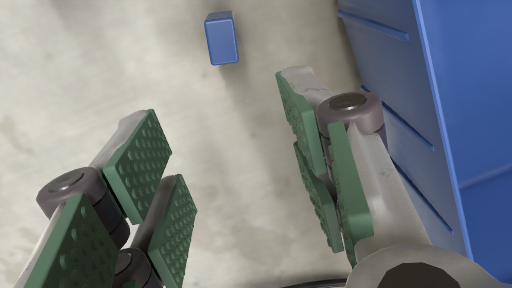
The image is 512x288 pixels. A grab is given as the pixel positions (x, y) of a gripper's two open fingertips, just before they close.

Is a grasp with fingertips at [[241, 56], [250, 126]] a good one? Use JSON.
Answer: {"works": false, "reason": "finger_hits_object"}

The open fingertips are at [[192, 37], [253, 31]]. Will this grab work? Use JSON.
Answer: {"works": true}

